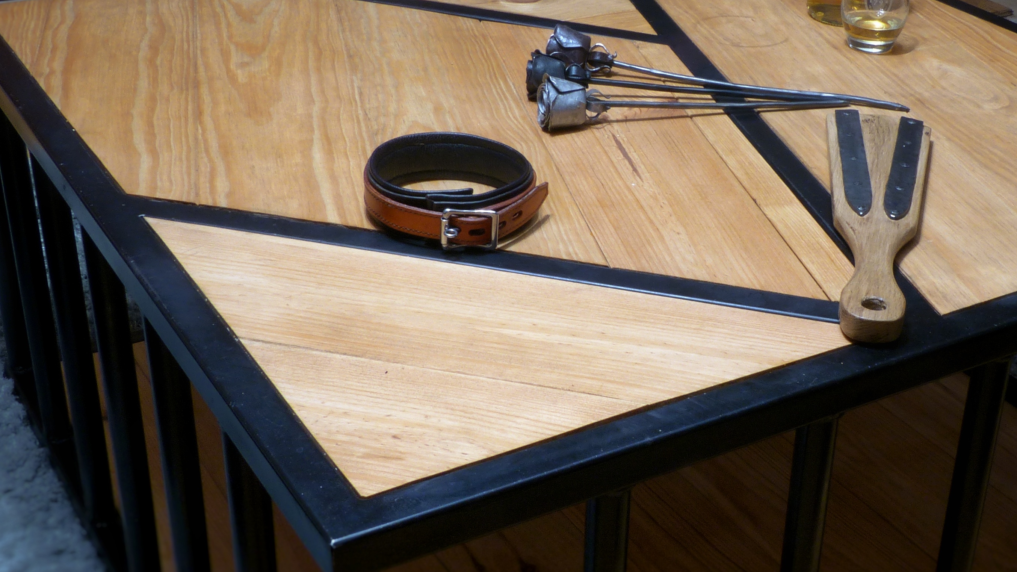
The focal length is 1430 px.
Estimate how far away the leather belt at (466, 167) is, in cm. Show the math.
Edge pixels: (367, 160), (534, 214)
Physical span ≈ 13.4 cm
Span in the image = √((534 - 367)² + (214 - 160)²) = 176 px
Depth = focal length × physical span / span in the image = 1430 × 13.4 / 176 = 108.9 cm
